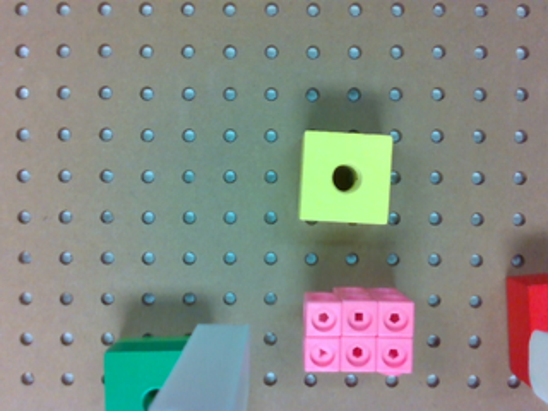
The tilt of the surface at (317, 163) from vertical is 88 degrees.
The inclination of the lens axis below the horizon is 88 degrees.
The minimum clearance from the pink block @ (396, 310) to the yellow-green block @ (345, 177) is 1.6 in.
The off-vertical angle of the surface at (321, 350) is 82 degrees.
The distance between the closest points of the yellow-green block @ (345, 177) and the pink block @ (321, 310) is 1.6 in.
